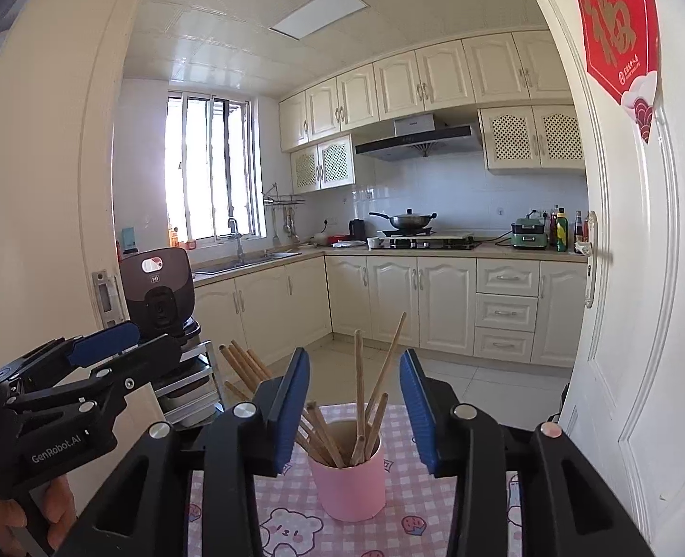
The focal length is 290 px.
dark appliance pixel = column 157, row 291
